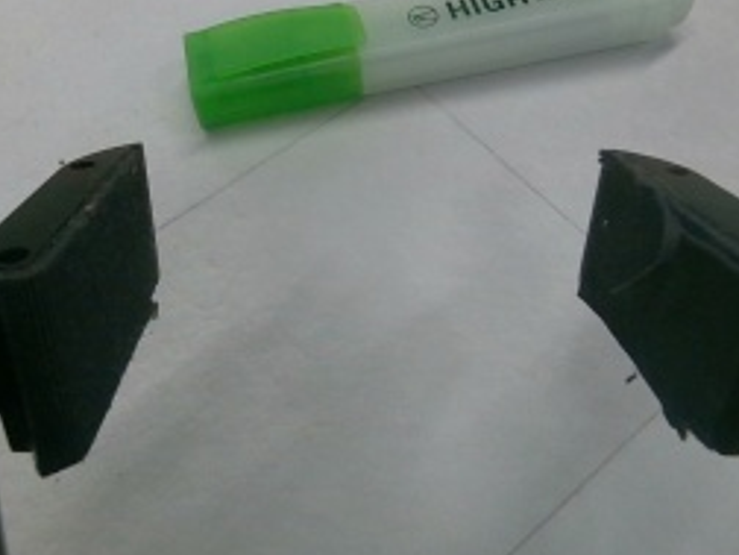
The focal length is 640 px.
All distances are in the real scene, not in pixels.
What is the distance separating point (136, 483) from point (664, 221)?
0.321 ft

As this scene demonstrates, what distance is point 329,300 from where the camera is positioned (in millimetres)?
131

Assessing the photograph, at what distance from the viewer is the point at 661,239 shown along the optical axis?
0.293 ft

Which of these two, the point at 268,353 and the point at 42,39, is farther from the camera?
the point at 42,39

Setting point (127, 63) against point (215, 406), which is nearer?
point (215, 406)

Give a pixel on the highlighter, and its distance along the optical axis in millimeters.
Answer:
(441, 33), 144 millimeters

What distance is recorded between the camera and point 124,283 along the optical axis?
94 mm

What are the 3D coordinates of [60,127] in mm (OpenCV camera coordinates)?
(-76, -37, 149)

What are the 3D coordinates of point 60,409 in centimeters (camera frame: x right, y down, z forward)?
(-3.8, 1.6, 7.6)

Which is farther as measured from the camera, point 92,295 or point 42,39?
point 42,39

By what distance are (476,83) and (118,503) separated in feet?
0.396

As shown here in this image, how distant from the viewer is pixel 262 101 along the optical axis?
0.469 ft

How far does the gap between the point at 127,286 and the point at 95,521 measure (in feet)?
0.156

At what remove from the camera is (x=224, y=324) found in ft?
0.421

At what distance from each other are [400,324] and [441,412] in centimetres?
1.9

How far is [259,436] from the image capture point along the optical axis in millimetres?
119

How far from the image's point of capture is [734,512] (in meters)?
0.115

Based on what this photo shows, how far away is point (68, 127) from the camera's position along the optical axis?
149 mm
